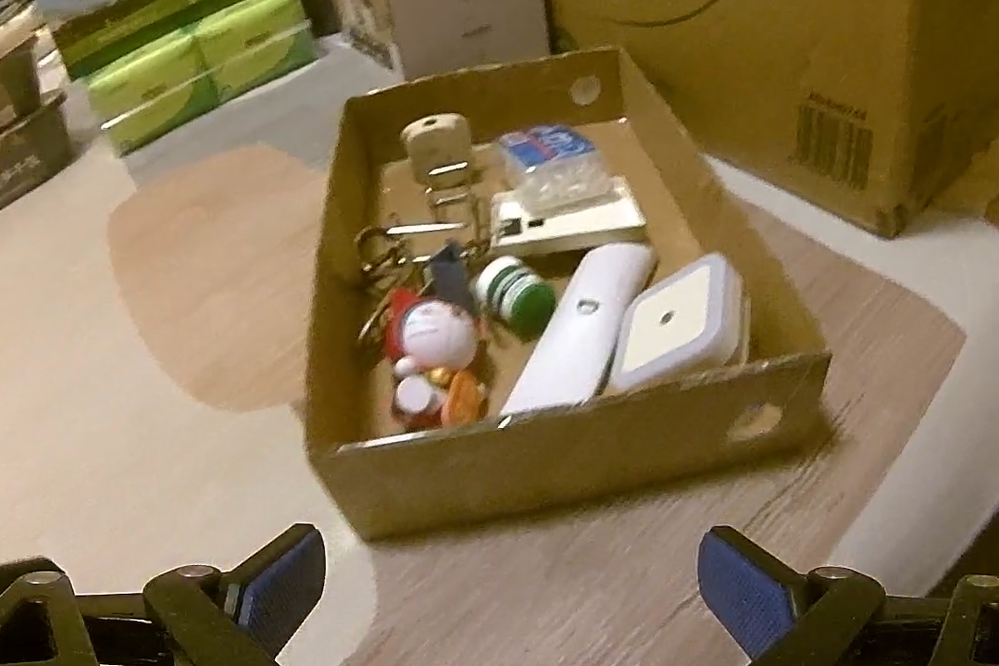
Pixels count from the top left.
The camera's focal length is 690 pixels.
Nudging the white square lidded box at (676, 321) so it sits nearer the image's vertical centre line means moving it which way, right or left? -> left
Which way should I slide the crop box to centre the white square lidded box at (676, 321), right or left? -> right
